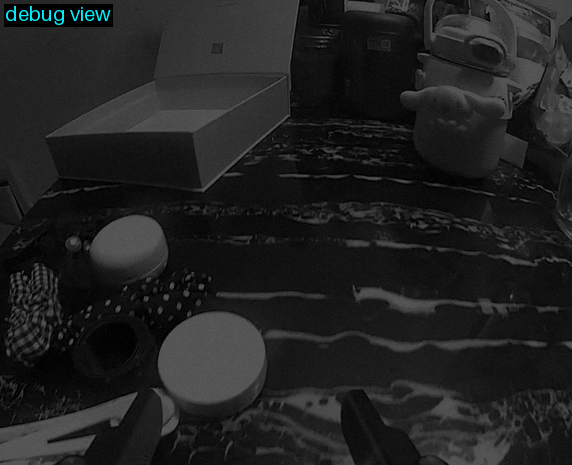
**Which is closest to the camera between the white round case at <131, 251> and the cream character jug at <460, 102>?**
the white round case

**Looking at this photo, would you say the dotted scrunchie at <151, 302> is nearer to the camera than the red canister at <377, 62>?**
yep

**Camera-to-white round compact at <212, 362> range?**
14.5 centimetres

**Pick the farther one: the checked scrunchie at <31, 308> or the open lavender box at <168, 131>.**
the open lavender box

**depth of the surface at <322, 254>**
23.6 centimetres

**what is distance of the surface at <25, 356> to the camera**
14.4 centimetres

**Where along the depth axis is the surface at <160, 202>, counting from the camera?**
29.9 centimetres

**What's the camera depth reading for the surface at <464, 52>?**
25.4 centimetres

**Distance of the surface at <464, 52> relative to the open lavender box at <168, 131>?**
26.7 centimetres

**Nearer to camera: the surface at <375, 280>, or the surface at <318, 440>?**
the surface at <318, 440>

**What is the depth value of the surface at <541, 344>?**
17.2 centimetres

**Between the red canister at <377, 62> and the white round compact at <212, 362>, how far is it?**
42.0 centimetres

